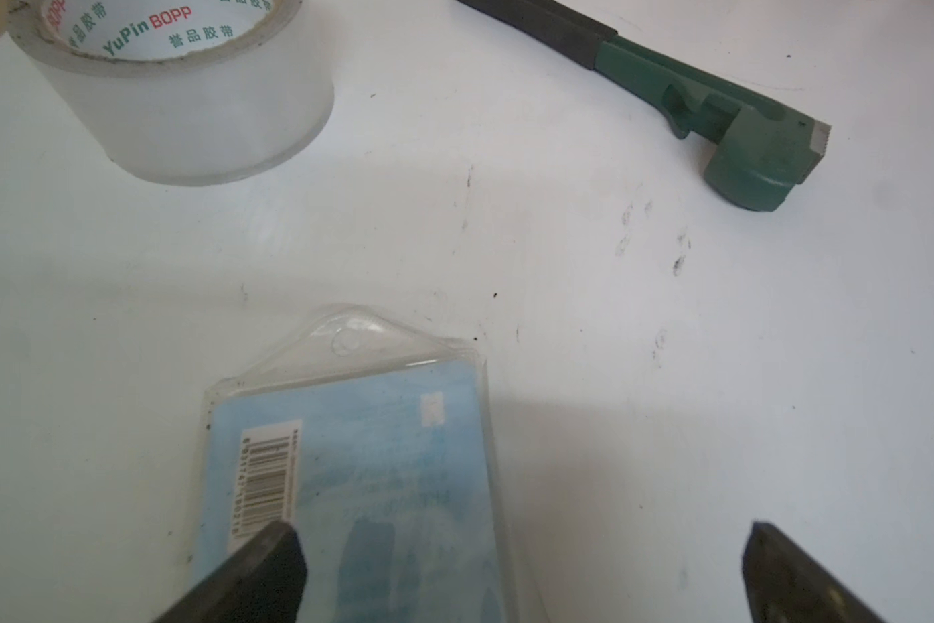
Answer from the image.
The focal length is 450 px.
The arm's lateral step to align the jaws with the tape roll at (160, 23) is 16.4 cm to the left.
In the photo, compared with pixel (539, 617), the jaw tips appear higher.
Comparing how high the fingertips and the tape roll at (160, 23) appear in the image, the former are lower.
